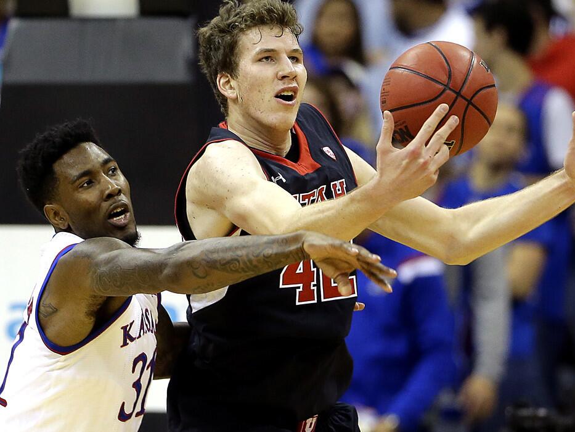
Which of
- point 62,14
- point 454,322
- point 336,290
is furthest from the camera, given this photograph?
point 454,322

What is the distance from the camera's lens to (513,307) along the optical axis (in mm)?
15174

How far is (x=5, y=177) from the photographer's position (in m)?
12.2

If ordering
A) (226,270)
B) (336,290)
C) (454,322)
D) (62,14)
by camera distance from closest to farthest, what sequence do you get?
(226,270) < (336,290) < (62,14) < (454,322)

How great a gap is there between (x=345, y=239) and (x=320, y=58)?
1094 cm

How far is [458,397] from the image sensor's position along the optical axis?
14.7 meters

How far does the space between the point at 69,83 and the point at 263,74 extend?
3956mm

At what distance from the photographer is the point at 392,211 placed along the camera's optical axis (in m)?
8.99

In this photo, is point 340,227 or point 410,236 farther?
point 410,236

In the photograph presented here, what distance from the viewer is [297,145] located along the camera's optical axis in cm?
866

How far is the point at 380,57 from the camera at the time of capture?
18834 mm

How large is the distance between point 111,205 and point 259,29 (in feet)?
2.86

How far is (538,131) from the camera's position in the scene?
15.9 m

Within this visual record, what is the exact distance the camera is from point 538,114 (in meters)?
15.8

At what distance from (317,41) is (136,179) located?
663 cm

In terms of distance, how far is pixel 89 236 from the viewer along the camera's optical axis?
27.6ft

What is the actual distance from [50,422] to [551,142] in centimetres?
813

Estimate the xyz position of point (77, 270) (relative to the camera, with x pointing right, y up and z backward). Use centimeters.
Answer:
(-74, -19, -786)

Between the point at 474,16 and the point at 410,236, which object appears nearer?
the point at 410,236

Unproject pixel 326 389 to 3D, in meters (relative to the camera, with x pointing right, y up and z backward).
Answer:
(0.15, -0.67, -8.57)

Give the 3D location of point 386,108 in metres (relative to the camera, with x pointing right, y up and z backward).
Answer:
(0.39, 0.42, -8.71)

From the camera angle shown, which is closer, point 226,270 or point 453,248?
point 226,270

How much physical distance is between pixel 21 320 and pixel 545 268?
4.76m
